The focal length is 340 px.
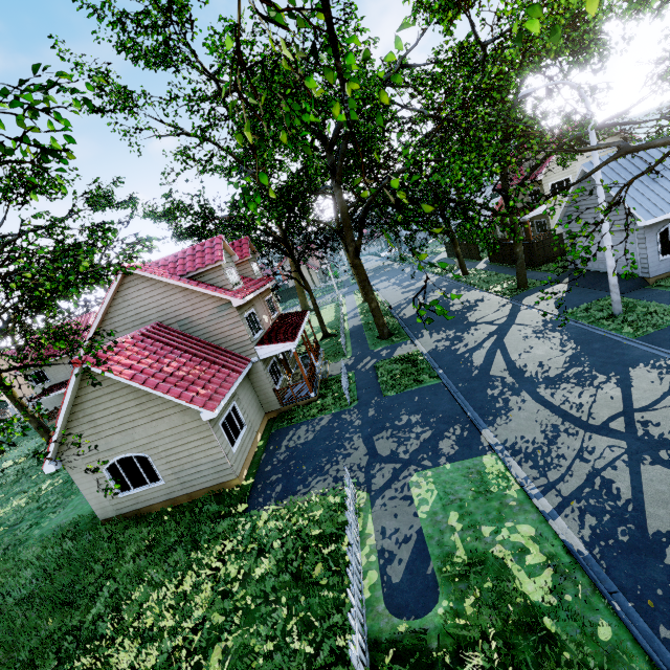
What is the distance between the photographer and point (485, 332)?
18.8m

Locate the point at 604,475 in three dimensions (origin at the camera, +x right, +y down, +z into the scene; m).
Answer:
(6.61, 3.45, 8.21)

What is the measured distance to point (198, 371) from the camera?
13.7 metres

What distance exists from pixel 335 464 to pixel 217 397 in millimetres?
4993

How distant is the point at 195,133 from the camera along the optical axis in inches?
701

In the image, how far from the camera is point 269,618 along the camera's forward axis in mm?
7711

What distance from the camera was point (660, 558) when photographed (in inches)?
247

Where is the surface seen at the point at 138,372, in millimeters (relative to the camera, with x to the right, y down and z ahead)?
(-7013, 1328, 11969)

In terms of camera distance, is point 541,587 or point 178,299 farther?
point 178,299

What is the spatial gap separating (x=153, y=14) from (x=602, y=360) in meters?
27.3

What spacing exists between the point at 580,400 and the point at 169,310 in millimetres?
17172

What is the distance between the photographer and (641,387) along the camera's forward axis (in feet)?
34.6

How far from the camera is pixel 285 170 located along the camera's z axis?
110 feet

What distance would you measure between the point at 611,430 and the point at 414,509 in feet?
19.6

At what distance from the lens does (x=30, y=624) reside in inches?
366

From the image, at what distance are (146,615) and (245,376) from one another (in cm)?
963

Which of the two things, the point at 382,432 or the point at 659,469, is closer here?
the point at 659,469

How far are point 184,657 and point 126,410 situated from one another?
7633 millimetres

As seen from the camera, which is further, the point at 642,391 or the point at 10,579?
the point at 10,579

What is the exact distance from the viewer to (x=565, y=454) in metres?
9.19

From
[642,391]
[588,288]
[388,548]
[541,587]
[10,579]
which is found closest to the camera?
[541,587]

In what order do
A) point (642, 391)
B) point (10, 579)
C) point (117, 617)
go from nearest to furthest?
point (117, 617) → point (642, 391) → point (10, 579)

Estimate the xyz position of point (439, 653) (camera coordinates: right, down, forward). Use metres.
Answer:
(1.86, 5.71, 6.00)
